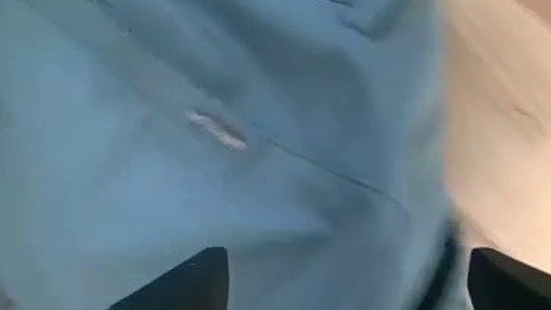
point x=146, y=3 depth from viewpoint:
9 in
camera depth of point x=214, y=92:
9 in
lens-to-point x=310, y=86 distance:
8 in
point x=225, y=75 depth:
9 in
estimated 3D distance, point x=477, y=152 to point x=146, y=3:
6 in
distance camera to point x=477, y=152:
8 in
depth at point x=342, y=149:
8 in
